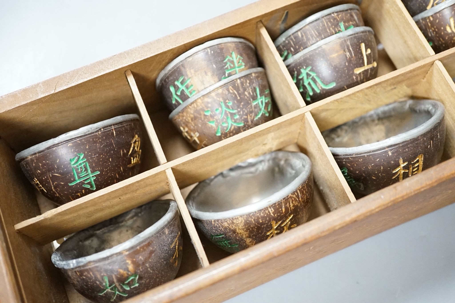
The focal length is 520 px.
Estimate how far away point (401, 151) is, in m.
0.290
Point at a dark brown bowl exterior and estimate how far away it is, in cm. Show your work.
Pixel: (86, 162)
Edges: (31, 182), (139, 142)
Size in the image = √((139 − 31)² + (182 − 142)²) = 115 px
Physical size ≈ 6.6 cm
Depth = focal length × physical size ÷ size in the image = 520 × 6.6 ÷ 115 = 29.8 cm
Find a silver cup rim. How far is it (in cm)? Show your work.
Pixel: (259, 203)
Edges: (188, 210), (310, 164)
Size in the image = √((310 − 188)² + (210 − 164)²) = 130 px
Physical size ≈ 7.4 cm
Depth = focal length × physical size ÷ size in the image = 520 × 7.4 ÷ 130 = 29.6 cm
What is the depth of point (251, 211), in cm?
28.1
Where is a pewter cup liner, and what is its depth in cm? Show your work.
Pixel: (248, 170)
Edges: (188, 207), (310, 161)
Size in the image = √((310 − 188)² + (207 − 161)²) = 130 px
Physical size ≈ 8.4 cm
Depth = focal length × physical size ÷ size in the image = 520 × 8.4 ÷ 130 = 33.6 cm
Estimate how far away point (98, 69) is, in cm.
29.5
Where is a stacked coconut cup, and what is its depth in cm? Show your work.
Pixel: (216, 91)
Edges: (168, 106), (265, 75)
Size in the image = √((265 − 168)² + (106 − 75)²) = 102 px
Physical size ≈ 6.0 cm
Depth = focal length × physical size ÷ size in the image = 520 × 6.0 ÷ 102 = 30.6 cm
